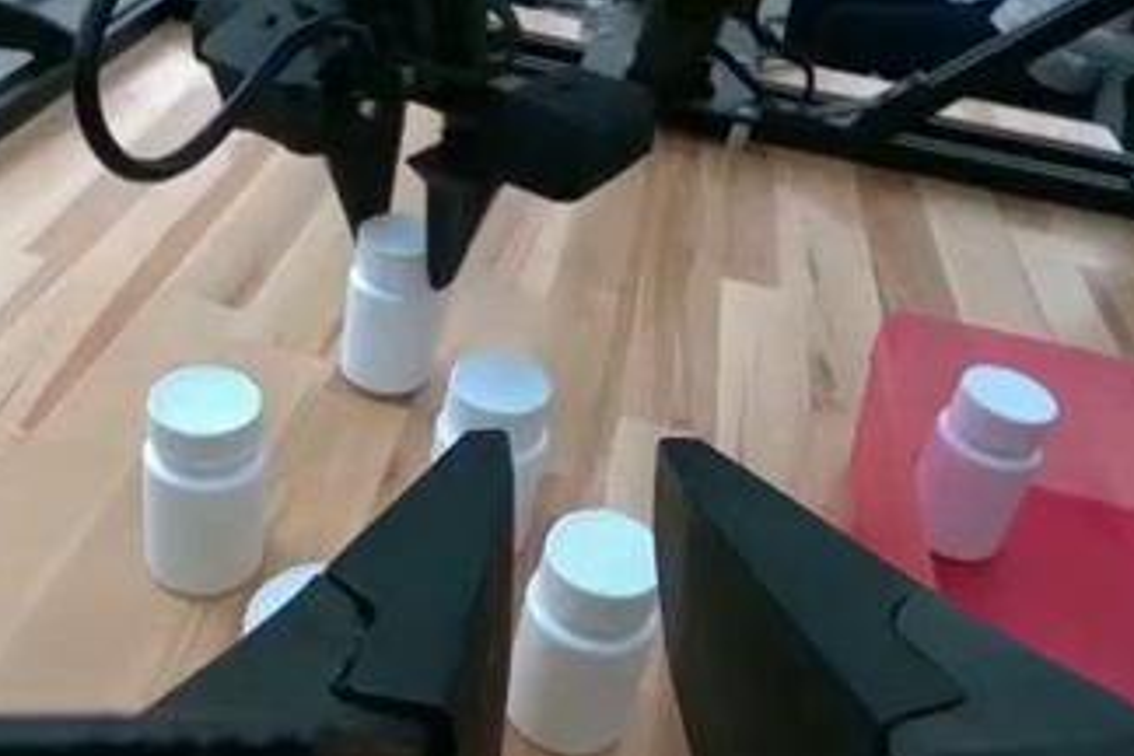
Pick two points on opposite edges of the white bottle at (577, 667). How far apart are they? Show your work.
Real size ≈ 7.8 cm
Edge pixels: (558, 754), (612, 511)
Size in pixels = √((612 − 558)² + (754 − 511)²) = 249 px
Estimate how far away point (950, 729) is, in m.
0.058
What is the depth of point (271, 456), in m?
0.447
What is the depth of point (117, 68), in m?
0.733
